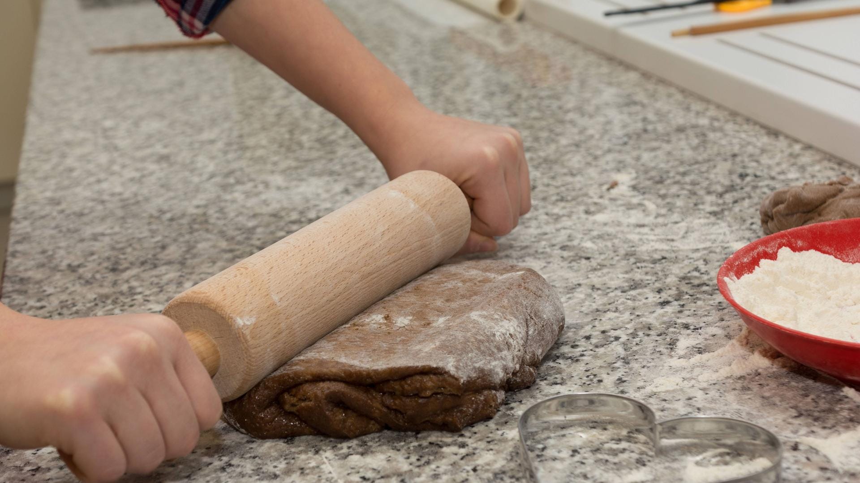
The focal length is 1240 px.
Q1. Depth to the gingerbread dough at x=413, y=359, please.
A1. about 666 mm

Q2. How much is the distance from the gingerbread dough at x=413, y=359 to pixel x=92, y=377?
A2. about 167 mm

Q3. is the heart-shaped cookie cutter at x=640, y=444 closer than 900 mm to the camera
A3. yes

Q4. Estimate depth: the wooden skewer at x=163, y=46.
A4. about 1639 mm

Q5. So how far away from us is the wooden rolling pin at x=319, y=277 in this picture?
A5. about 721 mm

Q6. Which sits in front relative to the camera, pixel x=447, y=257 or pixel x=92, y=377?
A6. pixel x=92, y=377

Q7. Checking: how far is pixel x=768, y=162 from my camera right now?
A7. about 994 mm

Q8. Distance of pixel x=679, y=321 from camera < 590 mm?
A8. no

